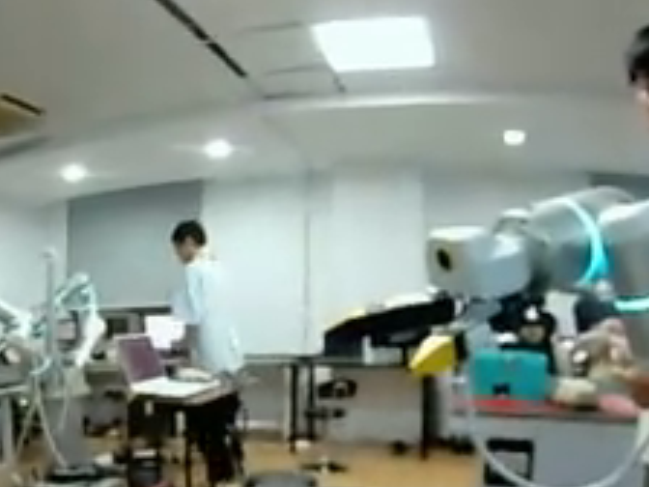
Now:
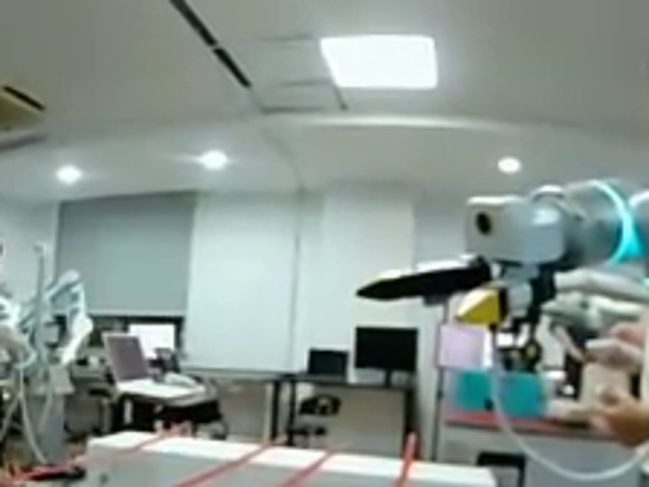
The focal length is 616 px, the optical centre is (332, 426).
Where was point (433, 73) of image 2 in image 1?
[429, 53]
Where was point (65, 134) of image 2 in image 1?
[66, 135]
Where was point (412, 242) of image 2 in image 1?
[422, 214]
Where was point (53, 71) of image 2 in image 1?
[48, 75]
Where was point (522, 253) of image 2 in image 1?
[483, 289]
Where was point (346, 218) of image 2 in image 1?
[355, 195]
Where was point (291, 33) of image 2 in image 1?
[281, 22]
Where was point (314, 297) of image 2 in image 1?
[327, 275]
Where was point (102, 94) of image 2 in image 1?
[99, 93]
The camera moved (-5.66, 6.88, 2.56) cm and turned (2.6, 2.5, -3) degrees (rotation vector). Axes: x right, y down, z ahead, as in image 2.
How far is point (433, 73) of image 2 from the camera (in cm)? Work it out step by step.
In image 1: (429, 53)
Lens distortion: too large to triangulate
Estimated depth ≈ 303.1 cm
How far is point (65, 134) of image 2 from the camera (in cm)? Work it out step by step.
In image 1: (66, 135)
Lens distortion: too large to triangulate
Estimated depth ≈ 398.5 cm
